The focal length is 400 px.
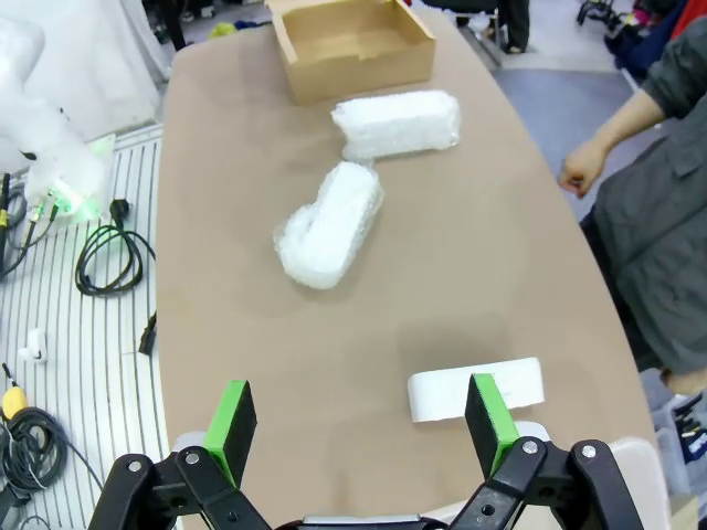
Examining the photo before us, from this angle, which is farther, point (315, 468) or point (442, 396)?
point (315, 468)

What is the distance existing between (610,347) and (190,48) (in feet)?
3.097

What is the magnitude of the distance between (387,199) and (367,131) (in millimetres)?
96

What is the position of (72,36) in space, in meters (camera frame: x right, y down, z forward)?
(-1.181, -0.993, 1.183)

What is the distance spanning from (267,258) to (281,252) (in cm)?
8.2

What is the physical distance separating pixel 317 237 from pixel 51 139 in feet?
1.897

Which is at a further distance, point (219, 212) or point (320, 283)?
point (219, 212)

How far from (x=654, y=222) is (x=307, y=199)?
21.07 inches

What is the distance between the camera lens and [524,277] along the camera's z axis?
19.39 inches

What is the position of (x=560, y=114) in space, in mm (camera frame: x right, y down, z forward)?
(1141, -877, 1908)

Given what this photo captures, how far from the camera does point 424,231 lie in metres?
0.523

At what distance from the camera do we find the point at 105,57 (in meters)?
1.349

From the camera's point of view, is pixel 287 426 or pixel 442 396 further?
pixel 287 426

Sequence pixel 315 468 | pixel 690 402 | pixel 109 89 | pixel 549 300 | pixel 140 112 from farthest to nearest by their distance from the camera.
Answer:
pixel 140 112 → pixel 109 89 → pixel 690 402 → pixel 549 300 → pixel 315 468

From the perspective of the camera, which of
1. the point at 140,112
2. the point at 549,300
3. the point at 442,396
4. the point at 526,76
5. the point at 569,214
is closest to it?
the point at 442,396

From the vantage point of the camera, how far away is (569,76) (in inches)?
81.27

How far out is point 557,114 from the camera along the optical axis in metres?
1.903

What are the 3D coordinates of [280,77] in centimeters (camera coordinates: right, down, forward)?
(-13.2, -35.2, 66.3)

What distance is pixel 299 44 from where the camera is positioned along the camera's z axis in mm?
700

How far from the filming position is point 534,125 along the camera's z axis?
185.7cm

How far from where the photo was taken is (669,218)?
0.471m

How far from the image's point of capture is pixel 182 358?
456 mm

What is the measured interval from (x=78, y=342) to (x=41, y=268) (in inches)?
8.50
